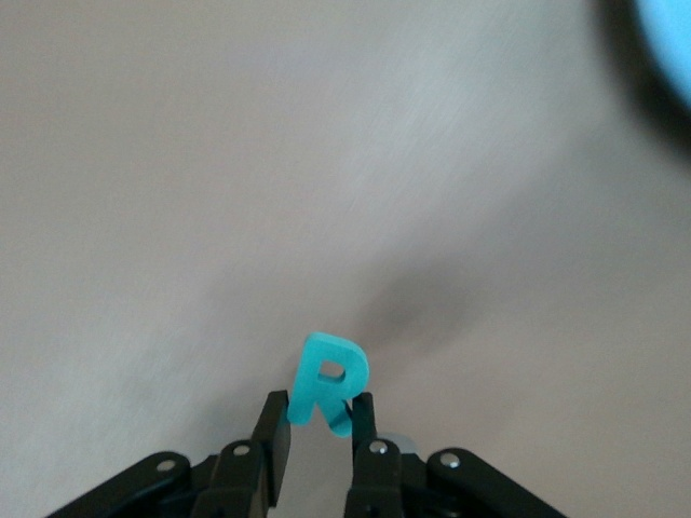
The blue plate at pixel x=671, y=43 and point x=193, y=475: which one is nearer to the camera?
point x=193, y=475

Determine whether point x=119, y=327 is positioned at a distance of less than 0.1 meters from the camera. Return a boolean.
False

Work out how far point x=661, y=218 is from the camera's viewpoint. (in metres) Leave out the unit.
0.200

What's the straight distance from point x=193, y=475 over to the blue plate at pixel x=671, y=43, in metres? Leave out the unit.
0.237

